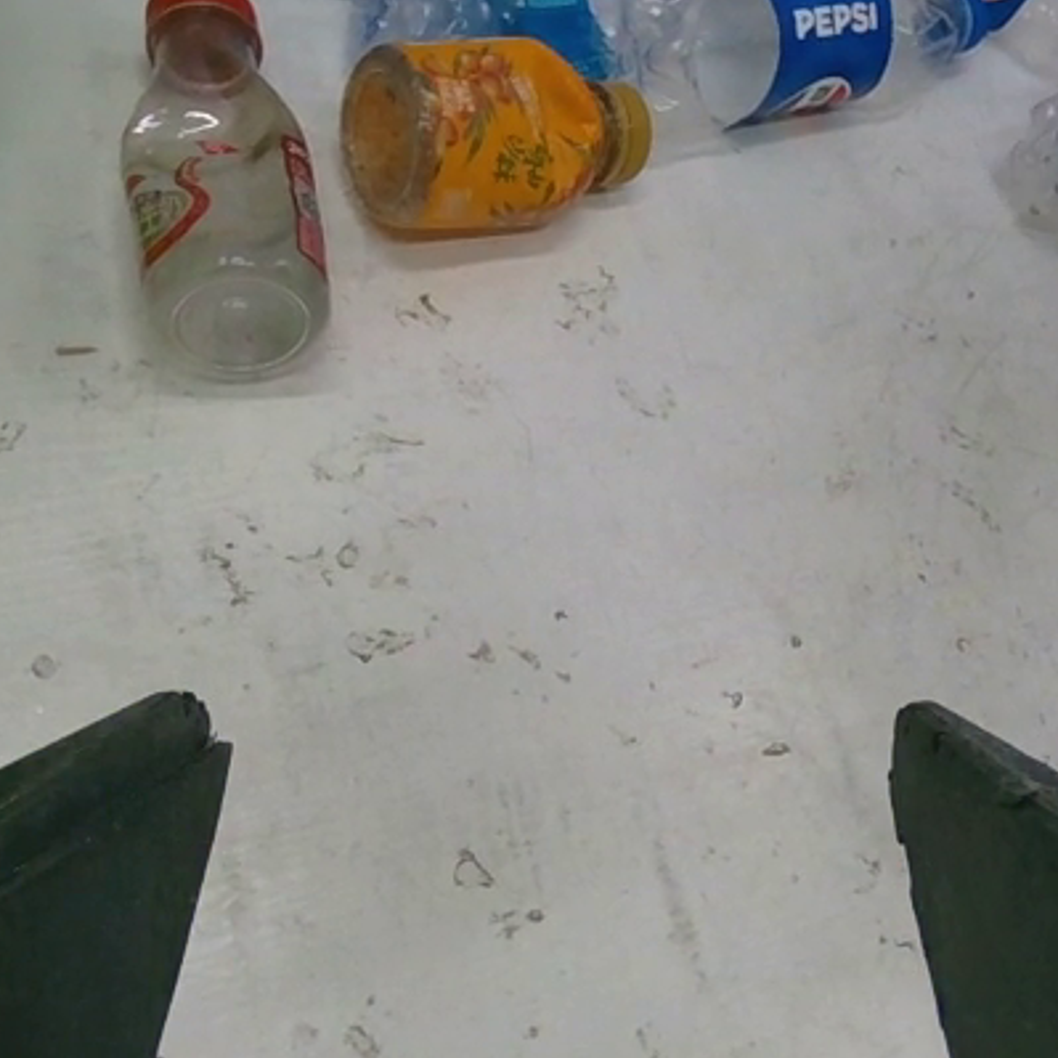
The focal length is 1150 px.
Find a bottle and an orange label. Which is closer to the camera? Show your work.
Bottle: at (216, 157), depth ≈ 36.4 cm
Orange label: at (521, 112), depth ≈ 41.4 cm
Comparison: 36.4 < 41.4
Closer: bottle
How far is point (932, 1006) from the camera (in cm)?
40.0
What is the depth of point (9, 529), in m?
0.349
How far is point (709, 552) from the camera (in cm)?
43.7
